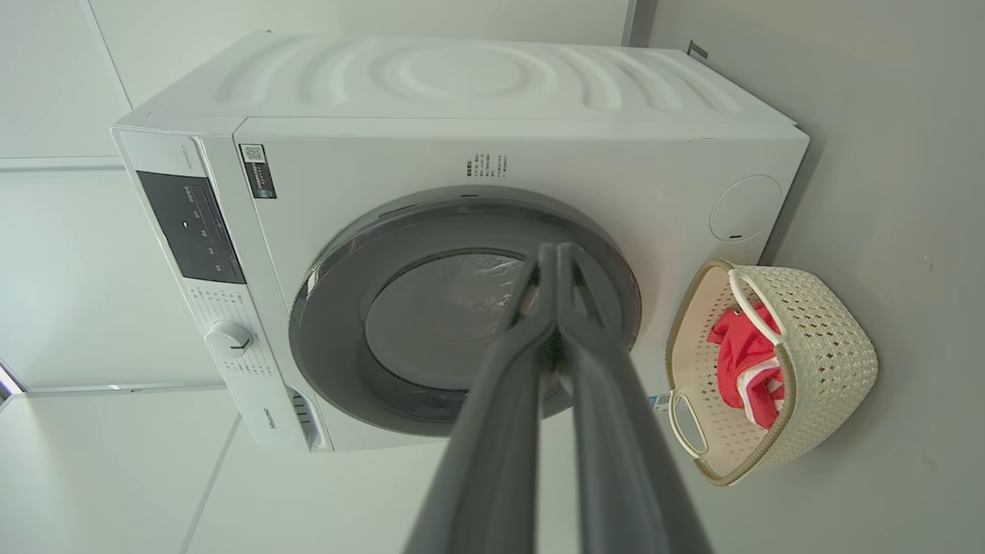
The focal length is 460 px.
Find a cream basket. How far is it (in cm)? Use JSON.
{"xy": [824, 351], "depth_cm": 45.3}
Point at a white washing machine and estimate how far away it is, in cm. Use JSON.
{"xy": [359, 167], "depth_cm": 45.3}
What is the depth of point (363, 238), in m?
0.463
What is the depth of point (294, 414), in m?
0.641
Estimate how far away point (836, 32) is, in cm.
55.2
